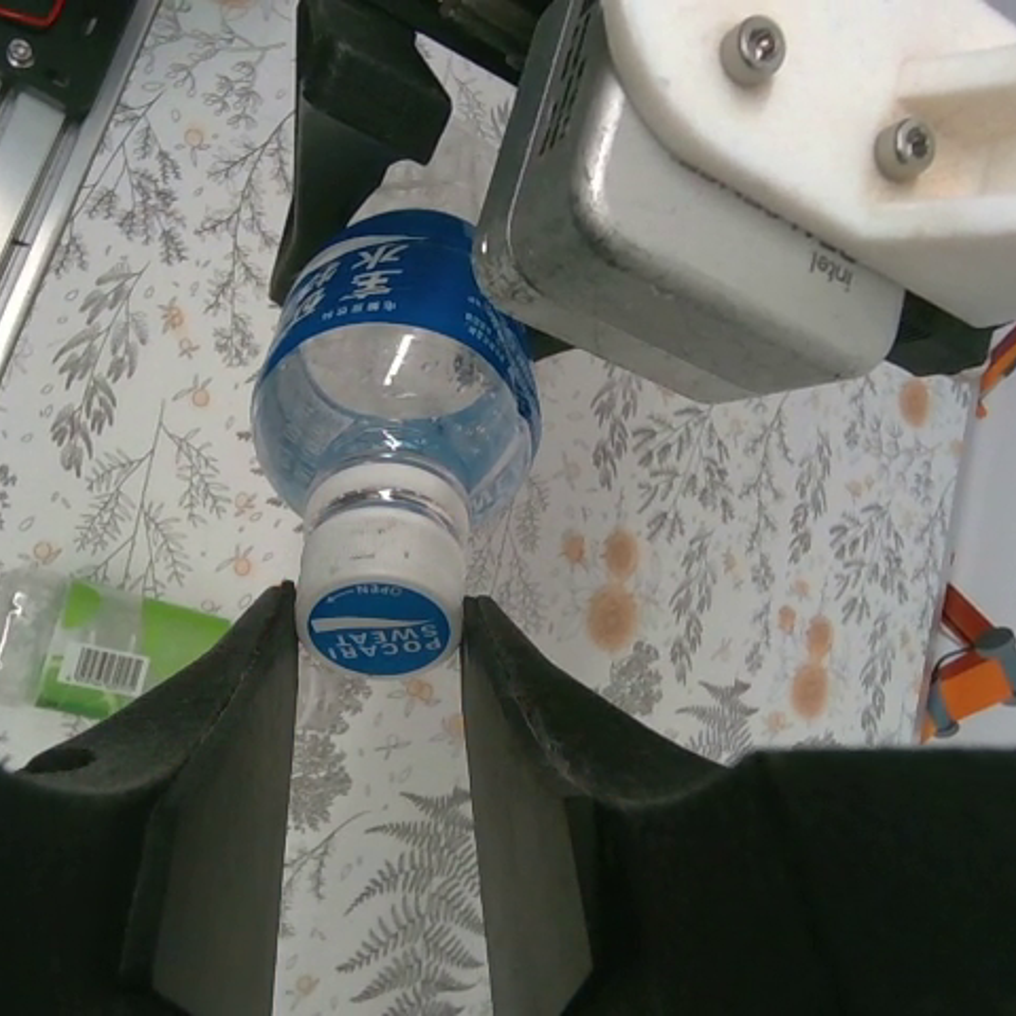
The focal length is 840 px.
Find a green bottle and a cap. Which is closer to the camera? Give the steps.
Green bottle: at (121, 646), depth ≈ 34.8 cm
Cap: at (382, 610), depth ≈ 13.7 cm
Comparison: 13.7 < 34.8
Answer: cap
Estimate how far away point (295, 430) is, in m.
0.168
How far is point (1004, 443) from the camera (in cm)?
72.7
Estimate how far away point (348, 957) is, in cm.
44.5
